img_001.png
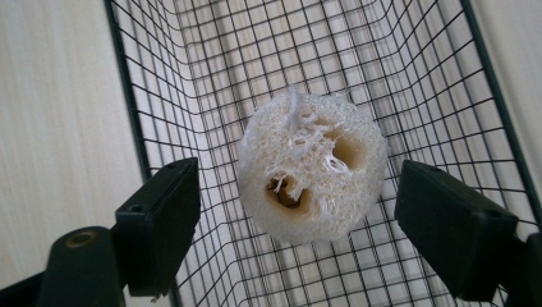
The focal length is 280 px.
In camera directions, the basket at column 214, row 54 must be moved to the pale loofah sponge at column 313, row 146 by 58 millimeters to the right, 69 millimeters down and 95 millimeters back.
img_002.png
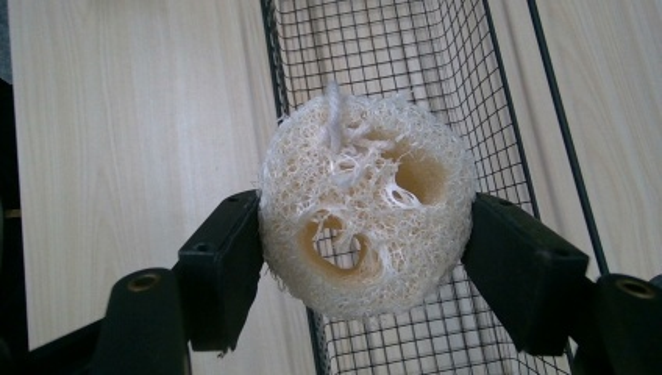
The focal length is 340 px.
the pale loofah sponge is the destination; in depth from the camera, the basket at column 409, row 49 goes closer
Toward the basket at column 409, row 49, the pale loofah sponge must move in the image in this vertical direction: up.
